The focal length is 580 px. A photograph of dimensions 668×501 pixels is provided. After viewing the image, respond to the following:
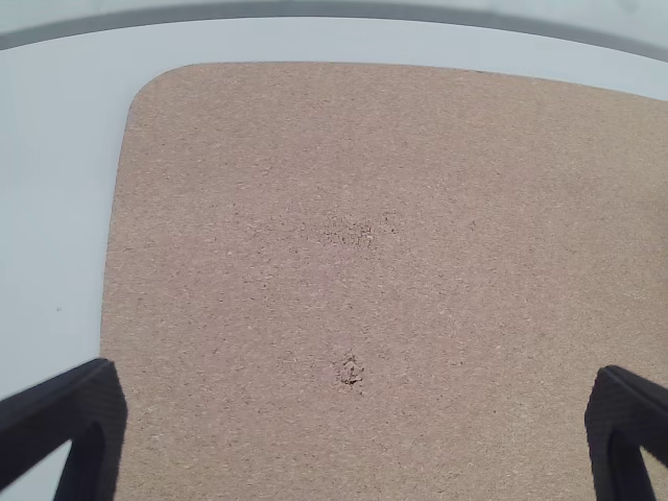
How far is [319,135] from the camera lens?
31.4 cm

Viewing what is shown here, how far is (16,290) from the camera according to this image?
0.26 m

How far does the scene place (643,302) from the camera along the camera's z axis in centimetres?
30.0

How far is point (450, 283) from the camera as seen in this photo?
0.944 ft

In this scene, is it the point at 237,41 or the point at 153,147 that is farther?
the point at 237,41

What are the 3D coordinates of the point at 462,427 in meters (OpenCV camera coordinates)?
(0.048, 0.079, 0.258)

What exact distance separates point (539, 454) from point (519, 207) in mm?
138

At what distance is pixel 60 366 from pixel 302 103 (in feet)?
0.65

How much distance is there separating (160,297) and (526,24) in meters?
0.64

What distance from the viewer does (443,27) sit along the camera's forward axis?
1.221ft

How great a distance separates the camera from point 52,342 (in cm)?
24.9

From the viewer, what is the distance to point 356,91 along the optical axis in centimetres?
33.1

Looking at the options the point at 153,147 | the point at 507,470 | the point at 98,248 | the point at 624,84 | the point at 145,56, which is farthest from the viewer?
the point at 624,84

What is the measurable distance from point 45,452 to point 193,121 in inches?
10.57

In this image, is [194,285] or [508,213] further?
[508,213]

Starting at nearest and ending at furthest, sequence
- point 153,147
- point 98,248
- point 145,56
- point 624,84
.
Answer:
point 98,248, point 153,147, point 145,56, point 624,84

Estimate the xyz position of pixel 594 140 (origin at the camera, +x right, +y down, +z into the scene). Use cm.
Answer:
(15.5, -7.9, 34.5)

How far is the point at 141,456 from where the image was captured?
0.23 m

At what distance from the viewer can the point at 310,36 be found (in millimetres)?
350

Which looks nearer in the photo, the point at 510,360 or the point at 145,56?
the point at 510,360

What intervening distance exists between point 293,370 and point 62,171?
0.18 m

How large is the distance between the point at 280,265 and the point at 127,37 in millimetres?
203

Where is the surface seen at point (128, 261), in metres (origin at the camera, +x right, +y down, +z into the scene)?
(-0.116, 0.000, 0.270)
